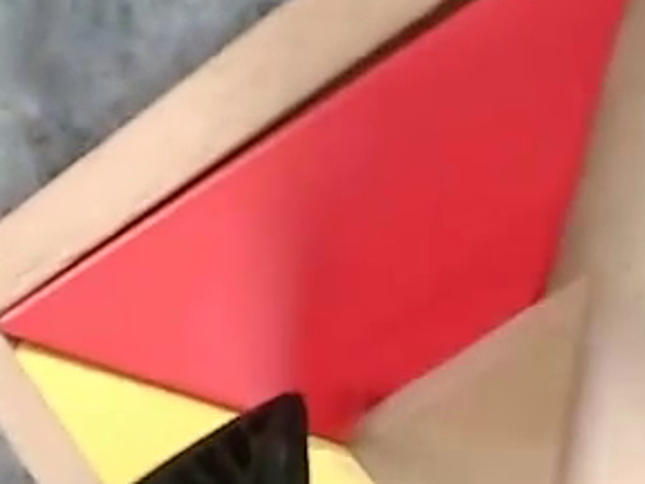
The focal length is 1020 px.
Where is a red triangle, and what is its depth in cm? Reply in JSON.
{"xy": [388, 225], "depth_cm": 12.5}
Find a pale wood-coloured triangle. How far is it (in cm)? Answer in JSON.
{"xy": [466, 449], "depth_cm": 13.1}
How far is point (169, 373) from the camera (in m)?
0.138
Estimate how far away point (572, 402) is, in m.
0.129
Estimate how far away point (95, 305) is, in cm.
13.8
